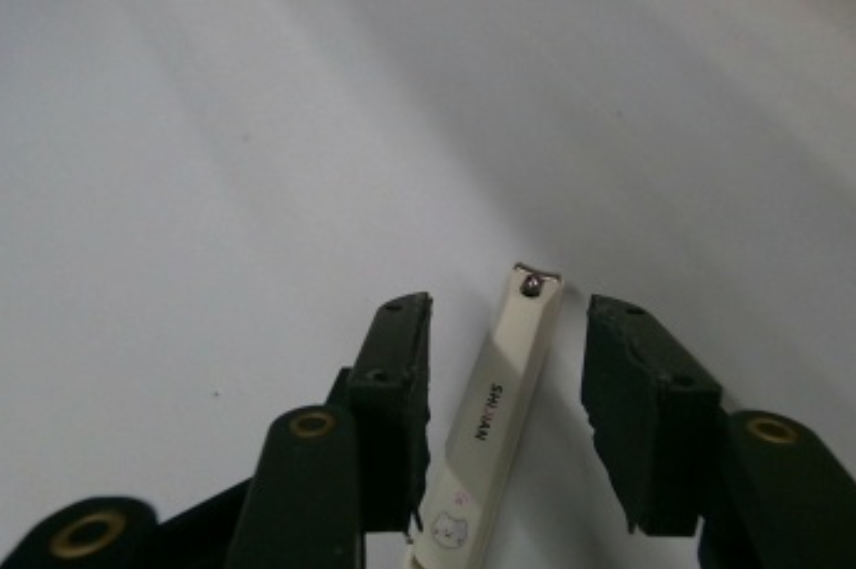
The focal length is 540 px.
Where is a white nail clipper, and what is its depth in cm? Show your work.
Position in the image: (463, 491)
Opposite edges: (457, 423), (516, 441)
Apparent span = √((516 - 457)² + (441 - 423)²) = 62 px
Physical span ≈ 1.3 cm
Depth = focal length · physical span / apparent span = 540 · 1.3 / 62 = 11.3 cm
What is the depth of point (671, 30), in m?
0.151
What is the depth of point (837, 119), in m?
0.136
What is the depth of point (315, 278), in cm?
14.0
